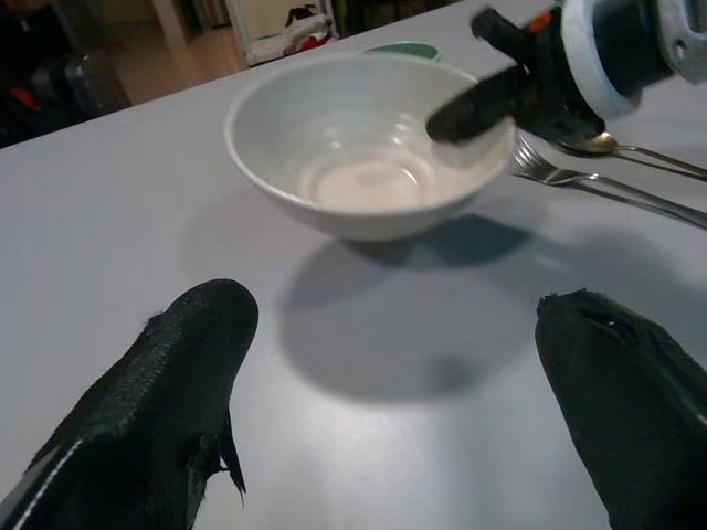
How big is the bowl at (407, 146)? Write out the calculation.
Real size ≈ 15.0 cm
Opposite edges: (228, 146), (512, 146)
Size in pixels = 512 − 228 = 284 px
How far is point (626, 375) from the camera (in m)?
0.07
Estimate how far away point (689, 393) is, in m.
0.06
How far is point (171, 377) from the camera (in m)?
0.07
